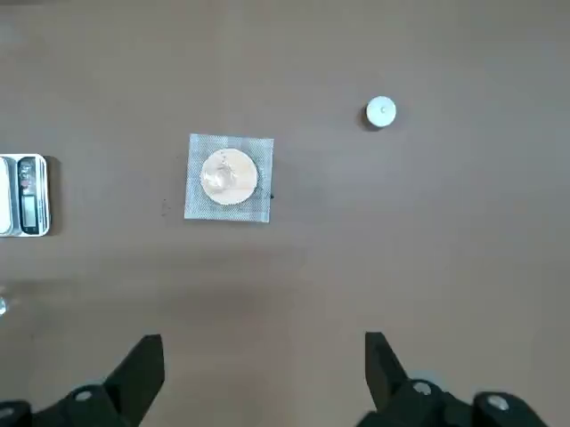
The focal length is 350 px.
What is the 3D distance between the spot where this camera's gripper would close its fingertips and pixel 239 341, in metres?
0.538

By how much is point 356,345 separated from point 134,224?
479 millimetres

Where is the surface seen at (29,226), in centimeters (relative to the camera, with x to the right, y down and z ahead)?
(-46.6, 2.1, 62.1)

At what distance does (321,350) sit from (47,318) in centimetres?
52.4

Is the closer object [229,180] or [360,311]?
[229,180]

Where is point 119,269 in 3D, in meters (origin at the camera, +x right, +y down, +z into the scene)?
(-0.313, 0.102, 0.646)

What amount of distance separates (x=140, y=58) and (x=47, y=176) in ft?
0.917

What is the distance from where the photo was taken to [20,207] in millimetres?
618

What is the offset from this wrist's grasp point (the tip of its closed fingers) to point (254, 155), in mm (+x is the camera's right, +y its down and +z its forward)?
(-39, -145, 364)

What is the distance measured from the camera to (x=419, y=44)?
0.632 metres

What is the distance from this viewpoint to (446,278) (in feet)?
2.137

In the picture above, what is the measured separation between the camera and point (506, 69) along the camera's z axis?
2.081ft

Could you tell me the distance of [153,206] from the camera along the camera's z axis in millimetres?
642

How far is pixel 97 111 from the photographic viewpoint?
2.077ft

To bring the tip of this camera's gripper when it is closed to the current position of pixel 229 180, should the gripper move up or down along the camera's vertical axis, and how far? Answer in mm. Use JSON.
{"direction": "up", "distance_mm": 106}

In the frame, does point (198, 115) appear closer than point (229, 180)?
No

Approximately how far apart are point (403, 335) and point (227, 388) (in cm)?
35.0

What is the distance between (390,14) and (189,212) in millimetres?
509

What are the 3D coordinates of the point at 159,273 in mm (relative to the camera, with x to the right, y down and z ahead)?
(-238, 110, 647)

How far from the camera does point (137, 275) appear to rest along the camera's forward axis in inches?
25.46

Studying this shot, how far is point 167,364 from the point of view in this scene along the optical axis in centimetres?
65.4

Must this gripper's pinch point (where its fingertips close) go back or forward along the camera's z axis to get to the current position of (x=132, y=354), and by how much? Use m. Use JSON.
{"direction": "back", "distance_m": 0.032}

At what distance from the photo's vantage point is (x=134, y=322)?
650 mm

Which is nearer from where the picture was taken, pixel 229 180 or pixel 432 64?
pixel 229 180

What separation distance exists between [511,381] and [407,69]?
2.058 ft
